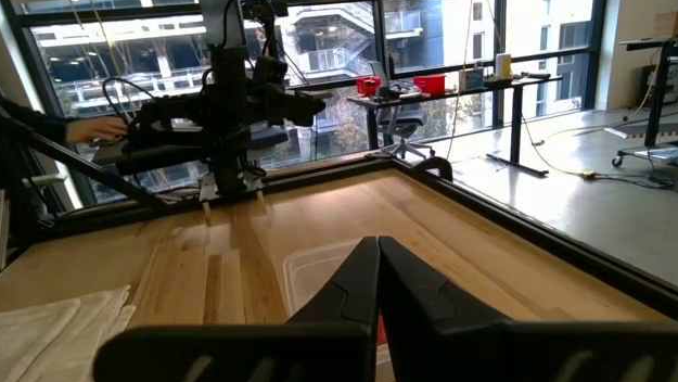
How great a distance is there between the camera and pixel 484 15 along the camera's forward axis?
12.567 ft

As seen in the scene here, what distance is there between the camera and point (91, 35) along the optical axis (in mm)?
3063

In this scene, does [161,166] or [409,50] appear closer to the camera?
[161,166]

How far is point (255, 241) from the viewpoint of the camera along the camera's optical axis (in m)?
0.550

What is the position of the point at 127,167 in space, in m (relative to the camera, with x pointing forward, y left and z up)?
(1.032, 0.613, 0.067)

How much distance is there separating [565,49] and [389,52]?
7.520 feet

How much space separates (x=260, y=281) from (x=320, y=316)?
0.403 meters

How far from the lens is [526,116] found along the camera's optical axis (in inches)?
168.54

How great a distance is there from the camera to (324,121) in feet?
11.251

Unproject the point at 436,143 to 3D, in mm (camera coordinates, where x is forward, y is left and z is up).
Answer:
(3749, -1044, 503)

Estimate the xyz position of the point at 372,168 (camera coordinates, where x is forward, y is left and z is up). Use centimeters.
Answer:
(82.1, -7.9, 5.1)

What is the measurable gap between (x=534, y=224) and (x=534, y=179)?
2.623 meters

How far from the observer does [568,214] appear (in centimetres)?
216.3

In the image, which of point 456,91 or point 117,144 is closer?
point 117,144

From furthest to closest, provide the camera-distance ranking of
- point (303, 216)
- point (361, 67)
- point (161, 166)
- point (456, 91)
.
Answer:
1. point (361, 67)
2. point (456, 91)
3. point (161, 166)
4. point (303, 216)

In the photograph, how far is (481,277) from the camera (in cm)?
39.6

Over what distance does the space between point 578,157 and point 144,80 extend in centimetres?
396.5

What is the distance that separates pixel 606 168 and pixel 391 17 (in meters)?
2.423

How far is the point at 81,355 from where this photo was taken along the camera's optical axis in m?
0.336

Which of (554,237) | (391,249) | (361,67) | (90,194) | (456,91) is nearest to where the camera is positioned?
(391,249)

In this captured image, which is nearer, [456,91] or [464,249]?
[464,249]

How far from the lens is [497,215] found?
51.4 centimetres

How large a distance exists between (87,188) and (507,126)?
4218 millimetres
